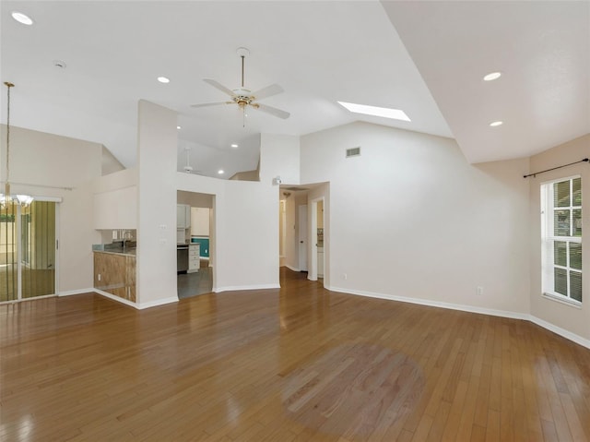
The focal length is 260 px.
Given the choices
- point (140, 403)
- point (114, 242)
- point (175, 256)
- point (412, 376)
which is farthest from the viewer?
point (114, 242)

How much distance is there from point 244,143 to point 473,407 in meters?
6.70

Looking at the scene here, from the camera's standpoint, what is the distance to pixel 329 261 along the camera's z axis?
6137 mm

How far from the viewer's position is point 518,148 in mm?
3775

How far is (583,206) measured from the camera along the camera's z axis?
3389 millimetres

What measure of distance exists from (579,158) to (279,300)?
502 centimetres

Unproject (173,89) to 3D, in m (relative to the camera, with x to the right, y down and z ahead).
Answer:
(-1.96, -2.13, 4.24)

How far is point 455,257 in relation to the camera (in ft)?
15.4

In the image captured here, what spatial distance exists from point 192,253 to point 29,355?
5.72 m

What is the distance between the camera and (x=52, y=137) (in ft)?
18.5

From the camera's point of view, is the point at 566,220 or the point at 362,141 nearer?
the point at 566,220

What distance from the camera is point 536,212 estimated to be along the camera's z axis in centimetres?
408

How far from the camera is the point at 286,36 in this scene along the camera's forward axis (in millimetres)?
2838

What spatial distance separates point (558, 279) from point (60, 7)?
695 cm

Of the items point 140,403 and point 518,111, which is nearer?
point 140,403

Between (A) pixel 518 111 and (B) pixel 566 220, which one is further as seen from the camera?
(B) pixel 566 220

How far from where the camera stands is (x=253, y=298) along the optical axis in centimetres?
540

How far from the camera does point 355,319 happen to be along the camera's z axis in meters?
4.18

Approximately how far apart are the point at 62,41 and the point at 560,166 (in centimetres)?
653

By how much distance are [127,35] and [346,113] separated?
363 centimetres

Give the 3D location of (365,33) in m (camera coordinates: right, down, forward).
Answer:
(0.70, -1.85, 2.60)

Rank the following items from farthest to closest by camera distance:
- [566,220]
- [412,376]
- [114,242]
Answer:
[114,242] → [566,220] → [412,376]

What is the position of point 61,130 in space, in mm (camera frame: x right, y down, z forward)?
(-4960, -1918, 5578)
